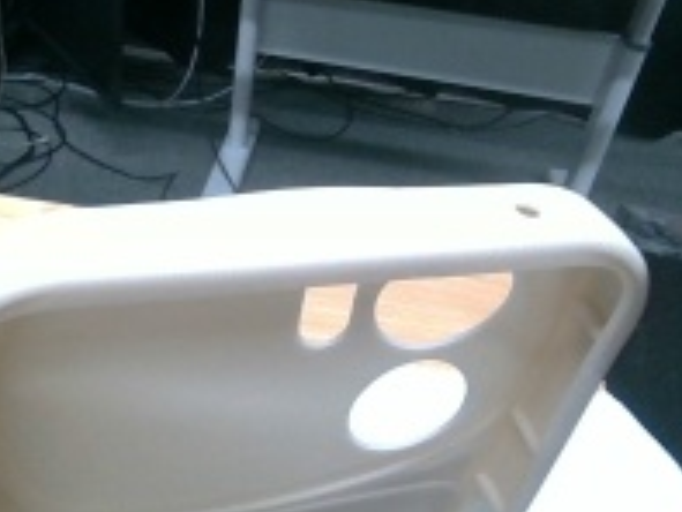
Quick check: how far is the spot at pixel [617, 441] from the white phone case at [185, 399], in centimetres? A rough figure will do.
25 cm
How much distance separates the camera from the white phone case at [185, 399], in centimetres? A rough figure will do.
9 cm
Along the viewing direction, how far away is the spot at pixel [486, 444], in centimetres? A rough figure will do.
11 cm
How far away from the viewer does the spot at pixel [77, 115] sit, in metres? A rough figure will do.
1.77 m
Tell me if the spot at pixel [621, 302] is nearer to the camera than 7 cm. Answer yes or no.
no
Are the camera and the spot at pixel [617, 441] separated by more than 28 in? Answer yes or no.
no
